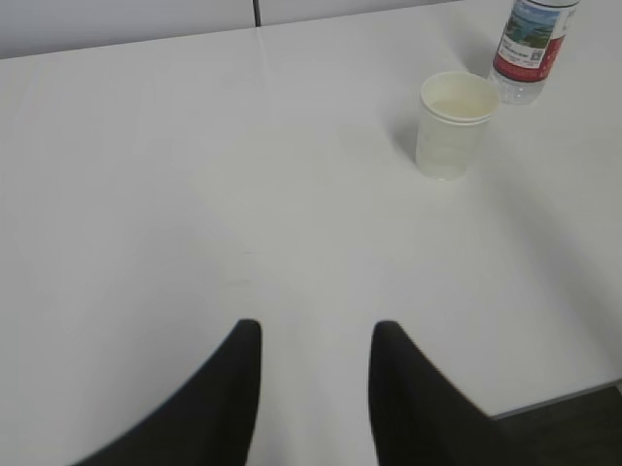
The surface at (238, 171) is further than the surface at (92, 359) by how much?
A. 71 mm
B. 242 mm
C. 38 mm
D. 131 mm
D

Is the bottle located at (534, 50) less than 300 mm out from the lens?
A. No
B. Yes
A

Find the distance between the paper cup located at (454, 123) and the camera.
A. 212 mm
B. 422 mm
B

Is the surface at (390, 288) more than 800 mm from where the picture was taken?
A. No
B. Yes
A

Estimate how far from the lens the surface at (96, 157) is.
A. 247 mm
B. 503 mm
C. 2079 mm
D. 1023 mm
B

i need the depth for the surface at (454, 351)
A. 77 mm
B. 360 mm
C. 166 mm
B

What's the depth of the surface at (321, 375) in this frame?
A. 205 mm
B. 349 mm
B

